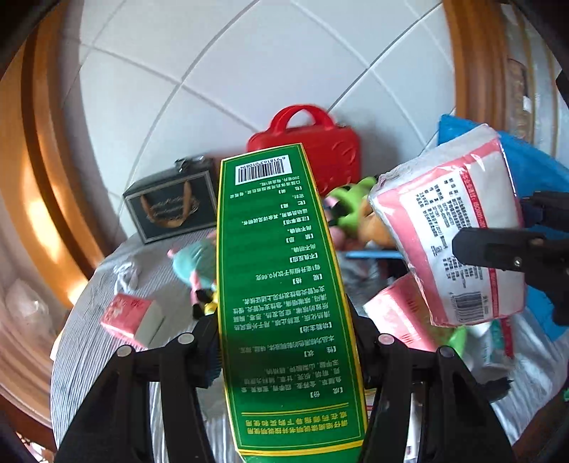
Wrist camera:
estimated depth of the dark gift box located at <170, 202> ... 52.1cm
the red toy case located at <313, 150> range from camera ... 47.6cm
range to the white tiled wall located at <213, 71> ... 44.6cm
true distance the dark gift box located at <170, 202> to the pink tissue pack located at <452, 227> ... 59.1cm
depth at the green plush located at <346, 202> ... 40.8cm
the tall green box located at <285, 284> distance from viewpoint ... 8.6cm
